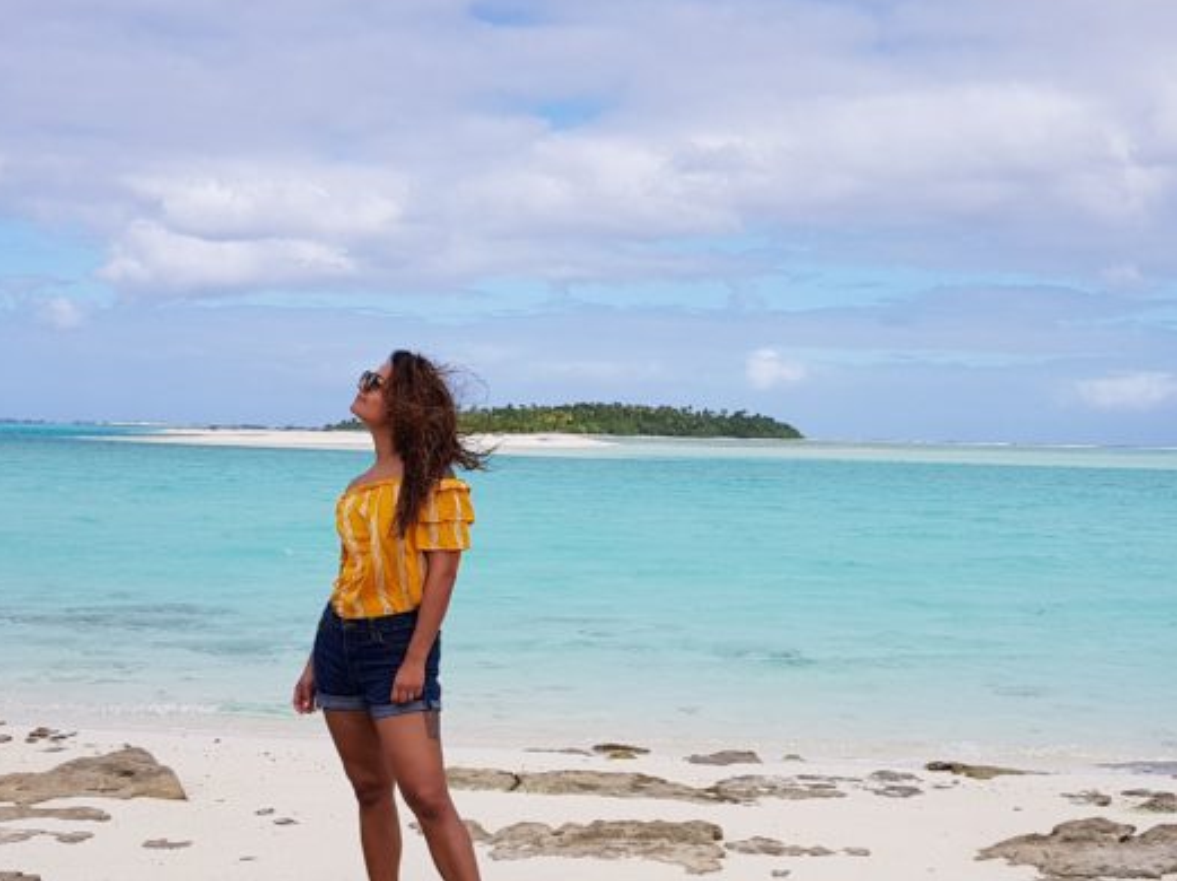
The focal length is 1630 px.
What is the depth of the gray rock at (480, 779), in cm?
717.2
